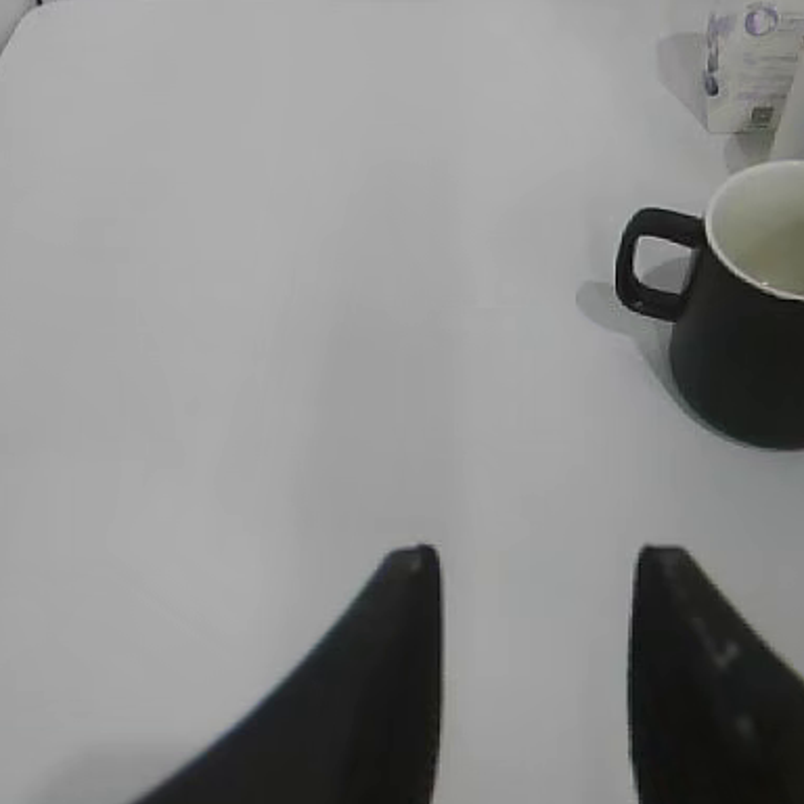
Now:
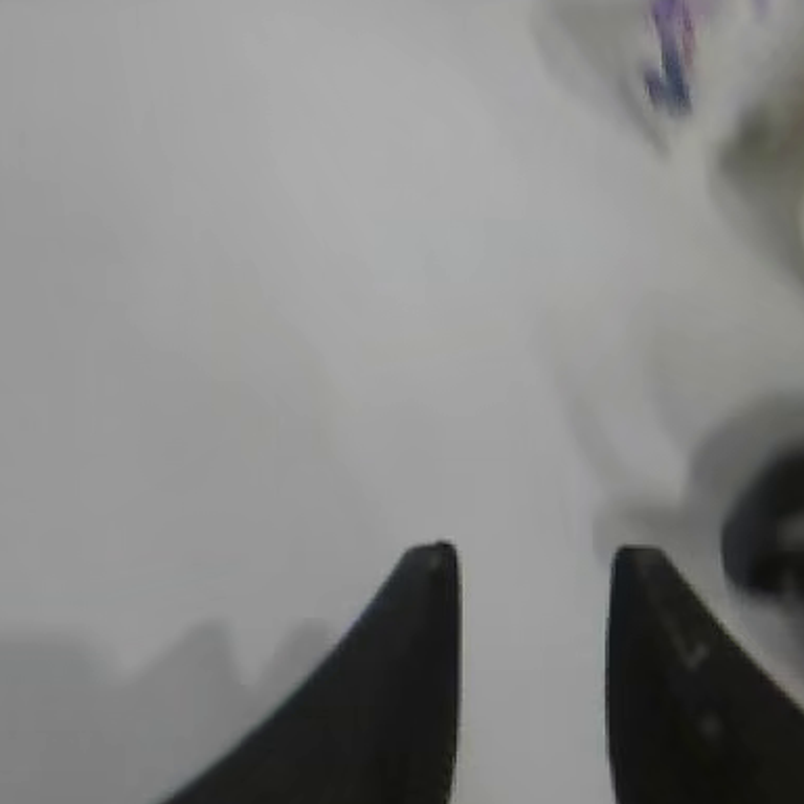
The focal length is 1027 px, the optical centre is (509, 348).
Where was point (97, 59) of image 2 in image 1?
[410, 35]
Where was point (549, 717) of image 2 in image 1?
[523, 335]
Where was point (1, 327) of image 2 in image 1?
[327, 141]
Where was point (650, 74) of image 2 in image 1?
[704, 77]
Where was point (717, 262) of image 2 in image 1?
[709, 181]
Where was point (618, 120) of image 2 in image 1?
[687, 106]
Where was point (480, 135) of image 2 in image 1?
[602, 100]
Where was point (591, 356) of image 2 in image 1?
[614, 208]
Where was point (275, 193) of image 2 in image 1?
[478, 109]
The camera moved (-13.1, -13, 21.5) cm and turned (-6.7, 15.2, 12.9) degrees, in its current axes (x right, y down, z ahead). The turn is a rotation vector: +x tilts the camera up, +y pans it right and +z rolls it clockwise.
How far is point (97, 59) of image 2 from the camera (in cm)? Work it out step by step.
Match in image 1: (410, 35)
Lens distortion: small
Corrected for the turn = (410, 35) rotated by (6.7, -15.2, -12.9) degrees = (19, -64)
Parallax in y = -64 - 59 = -123 px
Pixels from centre = -64 - 348 = -412 px
Depth = (focal length · move down - pixels from centre · move ahead) / parallax = (1027 · (-13) - (-412) · 21.5) / (-123) = (-13351 - (-8858)) / (-123) = -4493 / (-123) = 36.5 cm
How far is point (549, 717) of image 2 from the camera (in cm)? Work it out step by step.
Match in image 1: (523, 335)
Lens distortion: small
Corrected for the turn = (523, 335) rotated by (6.7, -15.2, -12.9) degrees = (229, 241)
Parallax in y = 241 - 717 = -476 px
Pixels from centre = 241 - 348 = -107 px
Depth = (focal length · move down - pixels from centre · move ahead) / parallax = (1027 · (-13) - (-107) · 21.5) / (-476) = (-13351 - (-2300.5)) / (-476) = -11050.5 / (-476) = 23.2 cm
